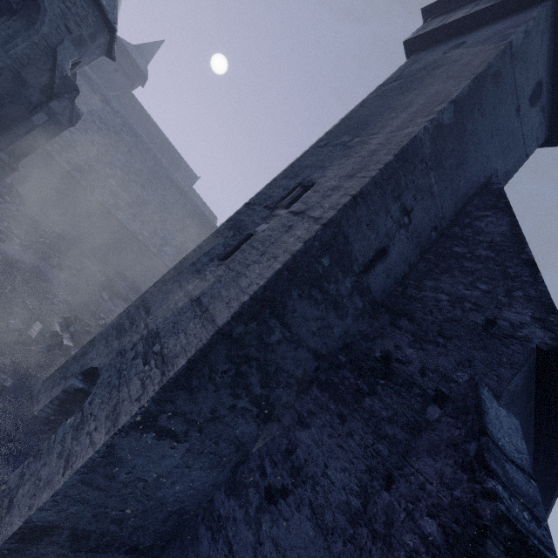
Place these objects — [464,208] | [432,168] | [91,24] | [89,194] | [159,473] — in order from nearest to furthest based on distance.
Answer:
[159,473]
[432,168]
[464,208]
[91,24]
[89,194]

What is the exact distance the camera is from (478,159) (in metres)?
6.18

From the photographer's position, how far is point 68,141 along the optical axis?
18.6 meters

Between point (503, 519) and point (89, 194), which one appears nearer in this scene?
point (503, 519)

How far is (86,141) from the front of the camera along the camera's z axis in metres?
19.8

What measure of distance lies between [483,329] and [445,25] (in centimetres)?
837

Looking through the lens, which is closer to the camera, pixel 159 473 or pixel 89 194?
pixel 159 473

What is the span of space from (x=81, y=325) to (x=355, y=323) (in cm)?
910

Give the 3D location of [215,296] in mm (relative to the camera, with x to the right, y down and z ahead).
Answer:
(-1072, 288, 4730)

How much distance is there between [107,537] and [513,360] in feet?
21.1

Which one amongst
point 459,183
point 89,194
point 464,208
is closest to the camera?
point 459,183

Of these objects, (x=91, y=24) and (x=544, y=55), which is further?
(x=91, y=24)

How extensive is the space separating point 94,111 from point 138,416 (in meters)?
25.9

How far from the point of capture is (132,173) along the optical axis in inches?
888

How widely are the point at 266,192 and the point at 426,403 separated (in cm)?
549

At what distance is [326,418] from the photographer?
15.9ft

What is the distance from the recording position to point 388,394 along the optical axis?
4.59 meters

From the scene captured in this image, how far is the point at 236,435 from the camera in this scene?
482cm

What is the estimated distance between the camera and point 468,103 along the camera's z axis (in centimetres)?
545

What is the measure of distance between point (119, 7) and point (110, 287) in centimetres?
1181

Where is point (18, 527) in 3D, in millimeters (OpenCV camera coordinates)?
(-3157, 3020, 3385)

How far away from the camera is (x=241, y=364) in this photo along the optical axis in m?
4.42

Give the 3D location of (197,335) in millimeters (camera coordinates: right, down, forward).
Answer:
(-1230, 849, 4211)
